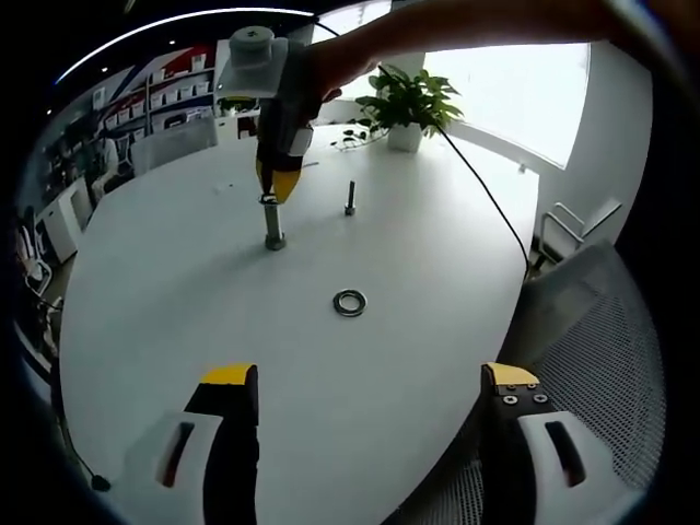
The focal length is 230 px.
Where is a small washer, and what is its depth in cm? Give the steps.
Location: (346, 312)
Edge pixels: (333, 302), (366, 302)
Apparent span = 366 - 333 = 33 px
Physical span ≈ 3.6 cm
Depth = focal length × physical span / apparent span = 230 × 3.6 / 33 = 25.1 cm
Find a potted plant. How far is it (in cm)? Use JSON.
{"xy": [409, 106], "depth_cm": 69.1}
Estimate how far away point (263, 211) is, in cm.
37.2
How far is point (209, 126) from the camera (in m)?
0.73
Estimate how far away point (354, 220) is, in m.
0.38
